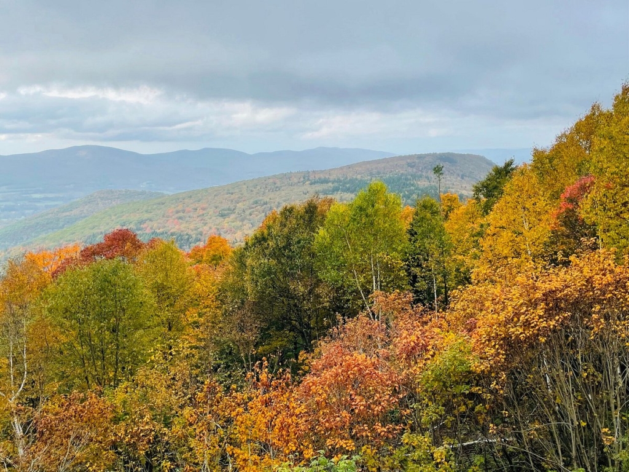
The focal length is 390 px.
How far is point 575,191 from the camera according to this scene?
29.2 meters

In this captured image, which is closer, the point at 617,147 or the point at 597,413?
the point at 597,413

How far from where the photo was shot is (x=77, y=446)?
577 inches

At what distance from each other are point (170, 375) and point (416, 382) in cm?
1190

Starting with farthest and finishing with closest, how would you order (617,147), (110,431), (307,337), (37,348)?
(307,337), (37,348), (617,147), (110,431)

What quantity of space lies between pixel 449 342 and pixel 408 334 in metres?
1.69

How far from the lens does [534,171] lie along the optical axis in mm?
41125

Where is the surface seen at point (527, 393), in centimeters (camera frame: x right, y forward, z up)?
(665, 1220, -491)

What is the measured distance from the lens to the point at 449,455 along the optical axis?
12.3 meters

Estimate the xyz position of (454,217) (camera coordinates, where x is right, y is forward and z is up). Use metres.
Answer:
(18.13, 50.53, 2.42)

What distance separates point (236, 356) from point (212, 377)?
12.8 meters

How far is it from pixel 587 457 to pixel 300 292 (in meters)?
21.8

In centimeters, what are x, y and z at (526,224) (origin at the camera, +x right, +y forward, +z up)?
(1366, 2527, 77)

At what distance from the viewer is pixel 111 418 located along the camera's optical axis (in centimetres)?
1691

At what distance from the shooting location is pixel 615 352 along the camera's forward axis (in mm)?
10305

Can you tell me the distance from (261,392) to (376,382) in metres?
4.65

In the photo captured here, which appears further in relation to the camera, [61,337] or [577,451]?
[61,337]

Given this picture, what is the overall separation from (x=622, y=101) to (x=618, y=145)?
1499cm

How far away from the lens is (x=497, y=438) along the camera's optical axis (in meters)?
11.9

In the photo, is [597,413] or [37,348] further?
[37,348]

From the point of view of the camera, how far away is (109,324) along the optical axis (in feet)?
85.5

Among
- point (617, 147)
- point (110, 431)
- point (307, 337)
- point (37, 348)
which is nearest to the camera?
point (110, 431)

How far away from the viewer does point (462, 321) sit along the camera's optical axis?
15258 millimetres
